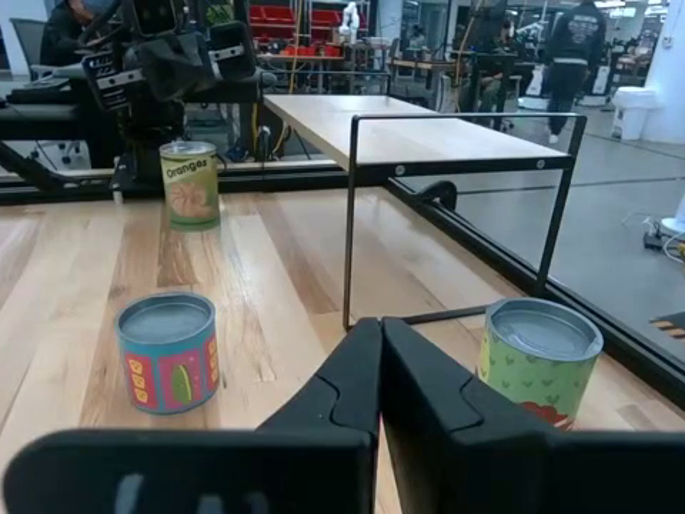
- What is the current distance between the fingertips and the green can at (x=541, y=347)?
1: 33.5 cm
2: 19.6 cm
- 2
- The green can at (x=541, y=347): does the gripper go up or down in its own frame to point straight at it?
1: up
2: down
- 2
